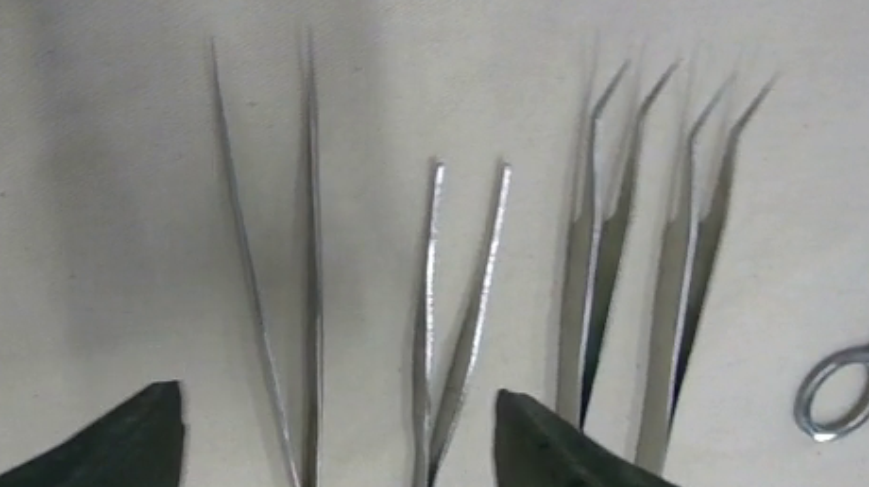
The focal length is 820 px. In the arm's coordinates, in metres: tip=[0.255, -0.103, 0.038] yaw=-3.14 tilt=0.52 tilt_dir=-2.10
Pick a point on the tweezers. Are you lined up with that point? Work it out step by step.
Tweezers: at (301, 455)
Going straight down, the gripper lands at: (301, 337)
Error right in the picture ≈ 0.000 m
Error up in the picture ≈ -0.031 m
Picture right, in the arm's axes = (cos(yaw), sin(yaw)) = (cos(-3.14), sin(-3.14)) = (-1.000, -0.002)
Picture up, in the arm's axes = (-sin(yaw), cos(yaw)) = (0.002, -1.000)
Move = error right × picture right + error up × picture up = 0.000 × (-1.000, -0.002) + (-0.031) × (0.002, -1.000) = (0.000, 0.031) m
New position = tip + move = (0.255, -0.103) + (0.000, 0.031) = (0.255, -0.072) m
Distance to move = √(0.000² + 0.031²) = 0.031 m
Lined up (within 0.02 m)? 0.031 ≥ 0.02, so no
